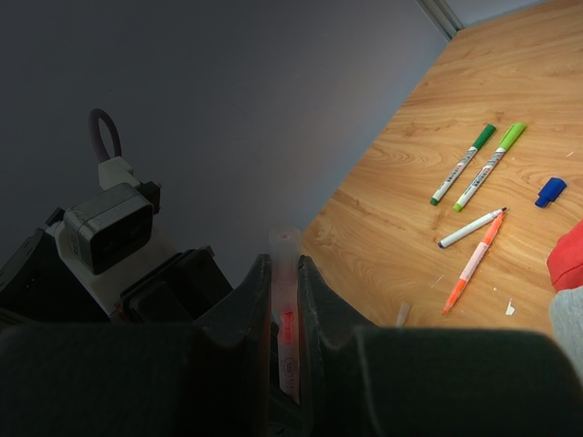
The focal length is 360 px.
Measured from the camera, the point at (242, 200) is 0.793 m away.
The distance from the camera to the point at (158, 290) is 0.206 m.
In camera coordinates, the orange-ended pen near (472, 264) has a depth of 0.392 m.
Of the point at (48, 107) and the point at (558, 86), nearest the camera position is the point at (558, 86).
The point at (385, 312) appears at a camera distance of 0.460 m.
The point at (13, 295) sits 0.225 m from the camera.
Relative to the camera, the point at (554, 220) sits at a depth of 0.356 m.
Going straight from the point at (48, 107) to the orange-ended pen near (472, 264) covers 0.742 m.
